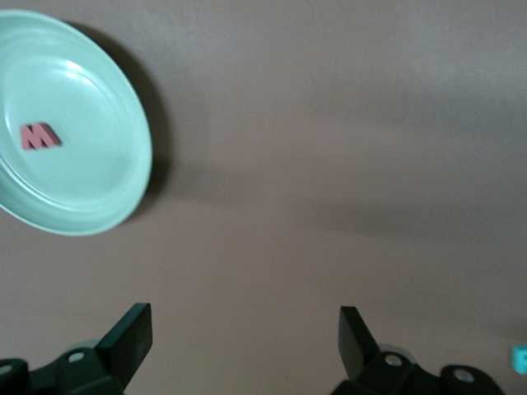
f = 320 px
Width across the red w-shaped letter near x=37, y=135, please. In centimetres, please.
2.3
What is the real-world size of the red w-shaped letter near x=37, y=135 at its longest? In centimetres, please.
3.3
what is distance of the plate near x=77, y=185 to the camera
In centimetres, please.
32.5
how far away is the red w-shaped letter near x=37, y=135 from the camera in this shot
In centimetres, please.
30.3
